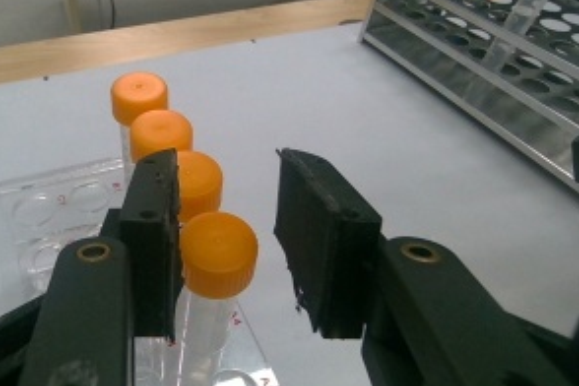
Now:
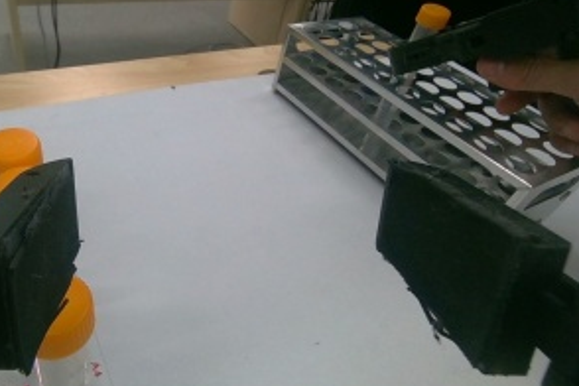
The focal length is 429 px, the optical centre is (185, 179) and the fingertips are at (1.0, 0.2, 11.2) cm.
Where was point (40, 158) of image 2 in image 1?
[166, 103]
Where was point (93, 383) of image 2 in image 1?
[234, 330]
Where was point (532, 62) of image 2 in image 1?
out of view
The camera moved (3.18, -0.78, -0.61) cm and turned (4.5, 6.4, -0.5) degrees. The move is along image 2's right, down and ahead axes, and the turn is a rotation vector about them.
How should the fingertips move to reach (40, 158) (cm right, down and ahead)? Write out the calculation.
Match in image 1: (166, 103)
Lens distortion: small
Without the rotation = (166, 103) rotated by (-4.5, -6.4, 0.5) degrees = (119, 136)
Parallax in x = 119 − 40 = 79 px
Pixels from centre = 119 − 185 = -66 px
Depth = (focal length × move right − pixels from centre × move ahead) / parallax = (429 × 3.18 − (-66) × (-0.61)) / 79 = (1364.22 − 40.26) / 79 = 1323.96 / 79 = 16.8 cm
Right of the camera = (x − centre x) × depth / focal length = (40 − 185) × 16.8 / 429 = -5.7 cm
Down from the camera = (y − centre y) × depth / focal length = (158 − 179) × 16.8 / 429 = -0.8 cm
From the fingertips = (right, down, depth) − fingertips = (-5.7, -0.8, 16.8) − (1.0, 0.2, 11.2) = (-6.7, -1.0, 5.6) cm
Between the fingers? no
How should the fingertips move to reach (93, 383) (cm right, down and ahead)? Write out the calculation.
Match in image 1: (234, 330)
Lens distortion: small
Without the rotation = (234, 330) rotated by (-4.5, -6.4, 0.5) degrees = (185, 368)
Parallax in x = 185 − 93 = 92 px
Pixels from centre = 185 − 185 = 0 px
Depth = (focal length × move right − pixels from centre × move ahead) / parallax = (429 × 3.18 − 0 × (-0.61)) / 92 = (1364.22 − 0) / 92 = 1364.22 / 92 = 14.8 cm
Right of the camera = (x − centre x) × depth / focal length = (93 − 185) × 14.8 / 429 = -3.2 cm
Down from the camera = (y − centre y) × depth / focal length = (383 − 179) × 14.8 / 429 = 7.0 cm
From the fingertips = (right, down, depth) − fingertips = (-3.2, 7.0, 14.8) − (1.0, 0.2, 11.2) = (-4.2, 6.8, 3.6) cm
Between the fingers? no
